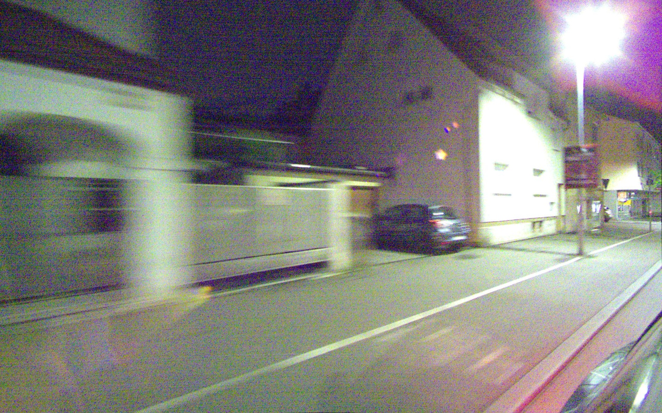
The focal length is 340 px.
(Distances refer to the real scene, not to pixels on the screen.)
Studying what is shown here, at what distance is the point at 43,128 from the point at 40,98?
1630 mm

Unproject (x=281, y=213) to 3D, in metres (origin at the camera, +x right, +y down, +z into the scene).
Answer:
(-0.84, 0.20, 6.43)

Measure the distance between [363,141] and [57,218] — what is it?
12990mm

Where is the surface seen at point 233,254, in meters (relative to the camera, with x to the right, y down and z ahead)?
(-1.55, 0.83, 5.72)

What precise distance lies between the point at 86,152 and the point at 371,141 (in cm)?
1163

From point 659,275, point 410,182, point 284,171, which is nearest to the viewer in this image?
point 659,275

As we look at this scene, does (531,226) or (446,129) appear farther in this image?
(531,226)

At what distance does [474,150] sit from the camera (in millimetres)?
11859

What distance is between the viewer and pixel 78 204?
4392mm

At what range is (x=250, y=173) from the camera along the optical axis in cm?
1056

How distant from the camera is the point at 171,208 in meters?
4.97

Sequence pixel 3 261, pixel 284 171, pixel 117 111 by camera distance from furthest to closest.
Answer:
pixel 284 171
pixel 117 111
pixel 3 261

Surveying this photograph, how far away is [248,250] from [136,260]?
173 centimetres

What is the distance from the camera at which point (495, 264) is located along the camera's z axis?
8.18 metres

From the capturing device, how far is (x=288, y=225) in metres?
6.54

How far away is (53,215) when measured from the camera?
4.25 meters

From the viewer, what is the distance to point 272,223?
631 centimetres

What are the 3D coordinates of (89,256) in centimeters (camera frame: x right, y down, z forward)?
(-312, 69, 450)

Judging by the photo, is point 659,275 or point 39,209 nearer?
point 39,209

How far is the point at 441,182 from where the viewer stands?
506 inches

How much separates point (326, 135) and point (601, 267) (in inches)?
503

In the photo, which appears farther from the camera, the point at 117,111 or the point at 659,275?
the point at 659,275

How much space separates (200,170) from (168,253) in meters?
8.51
